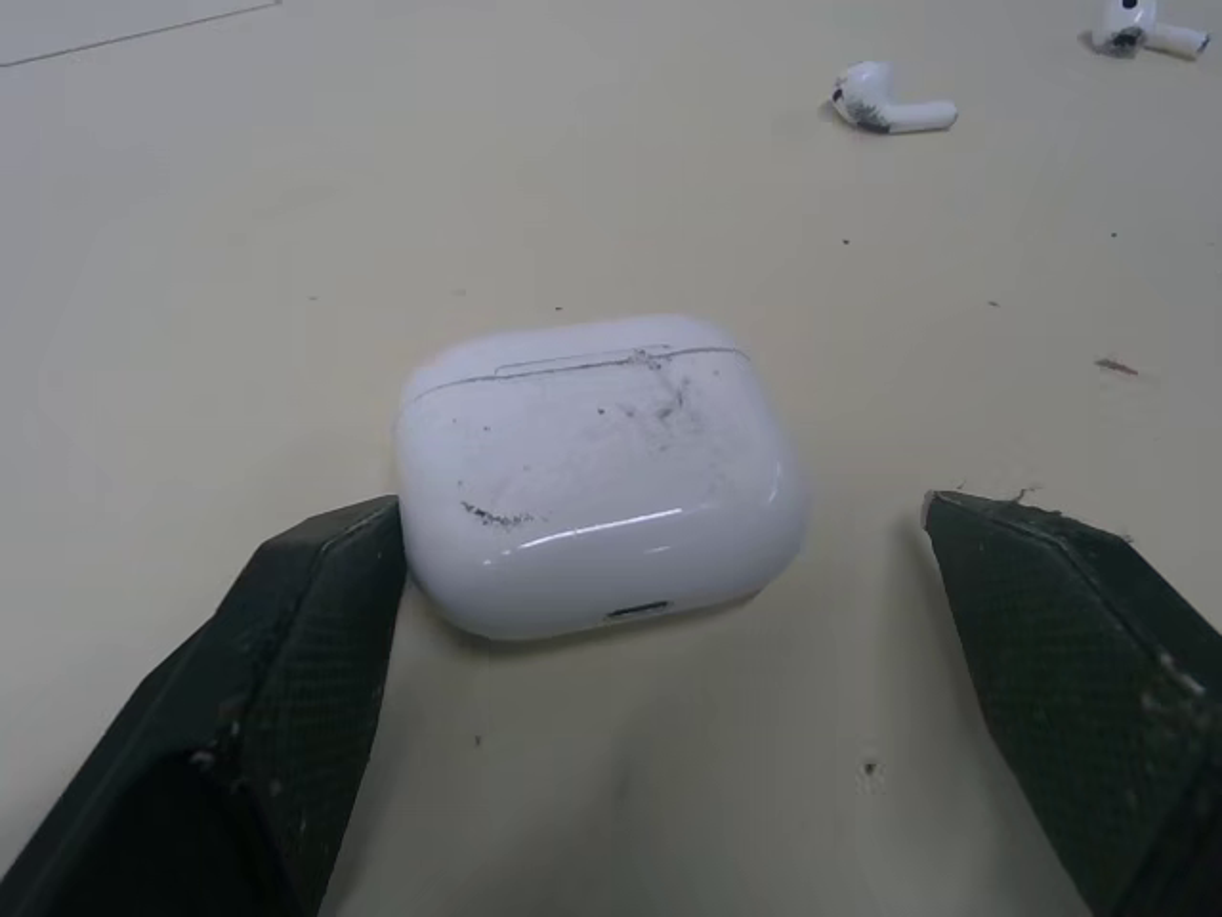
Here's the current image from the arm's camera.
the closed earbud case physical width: 4.8 cm
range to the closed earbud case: 8.8 cm
